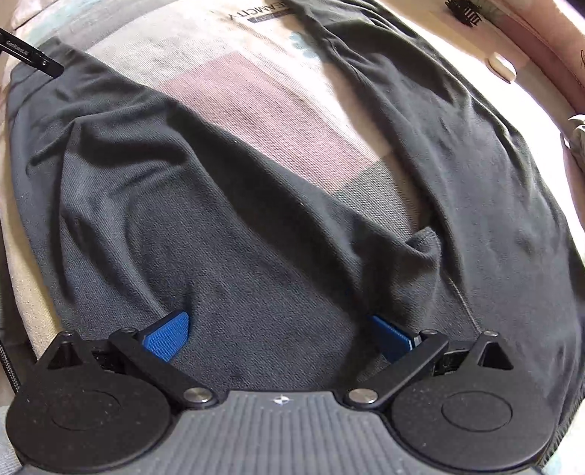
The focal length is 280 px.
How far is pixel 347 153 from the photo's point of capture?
188 millimetres

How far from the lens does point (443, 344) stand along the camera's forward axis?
0.256 ft

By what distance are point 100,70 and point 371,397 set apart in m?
0.33

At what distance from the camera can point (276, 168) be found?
165 millimetres

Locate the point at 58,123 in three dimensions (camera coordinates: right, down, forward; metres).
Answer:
(-0.215, -0.111, 0.177)

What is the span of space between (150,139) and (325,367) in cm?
18.4

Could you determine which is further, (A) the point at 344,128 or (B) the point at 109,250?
(A) the point at 344,128

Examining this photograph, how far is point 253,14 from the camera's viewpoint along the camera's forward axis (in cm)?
24.9

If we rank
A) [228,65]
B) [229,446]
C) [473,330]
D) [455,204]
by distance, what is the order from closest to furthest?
1. [229,446]
2. [473,330]
3. [455,204]
4. [228,65]

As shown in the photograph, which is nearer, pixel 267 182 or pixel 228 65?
pixel 267 182

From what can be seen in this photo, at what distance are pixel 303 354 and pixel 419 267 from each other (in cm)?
7.9

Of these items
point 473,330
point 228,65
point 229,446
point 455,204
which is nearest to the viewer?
point 229,446

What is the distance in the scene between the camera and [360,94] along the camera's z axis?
21.0 centimetres

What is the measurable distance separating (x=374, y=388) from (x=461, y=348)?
4.2cm

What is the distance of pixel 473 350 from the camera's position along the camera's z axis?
2.77 inches

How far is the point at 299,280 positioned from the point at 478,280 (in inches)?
4.85

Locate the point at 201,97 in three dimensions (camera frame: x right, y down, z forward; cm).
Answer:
(-7.1, -11.3, 19.5)

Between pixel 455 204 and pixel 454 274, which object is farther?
pixel 455 204

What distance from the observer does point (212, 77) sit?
8.04 inches

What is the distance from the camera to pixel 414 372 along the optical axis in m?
0.07

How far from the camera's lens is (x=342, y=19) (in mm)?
262

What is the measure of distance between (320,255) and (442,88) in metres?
0.23

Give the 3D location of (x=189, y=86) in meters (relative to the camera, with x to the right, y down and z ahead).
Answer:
(-0.084, -0.128, 0.199)
